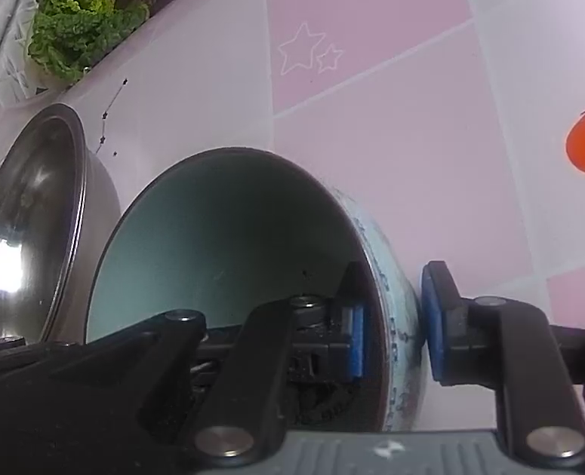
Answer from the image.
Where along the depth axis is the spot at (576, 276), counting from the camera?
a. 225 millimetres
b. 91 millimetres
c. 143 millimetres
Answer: c. 143 millimetres
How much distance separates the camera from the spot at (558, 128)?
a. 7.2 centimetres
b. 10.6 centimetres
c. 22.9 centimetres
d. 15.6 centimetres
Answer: d. 15.6 centimetres
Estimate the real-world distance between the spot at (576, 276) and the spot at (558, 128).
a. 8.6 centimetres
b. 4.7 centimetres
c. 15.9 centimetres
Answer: b. 4.7 centimetres
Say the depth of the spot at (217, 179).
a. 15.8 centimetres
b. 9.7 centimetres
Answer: a. 15.8 centimetres
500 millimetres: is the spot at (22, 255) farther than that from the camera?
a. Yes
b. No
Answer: b. No
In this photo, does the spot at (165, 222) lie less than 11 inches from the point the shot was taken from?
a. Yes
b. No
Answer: a. Yes
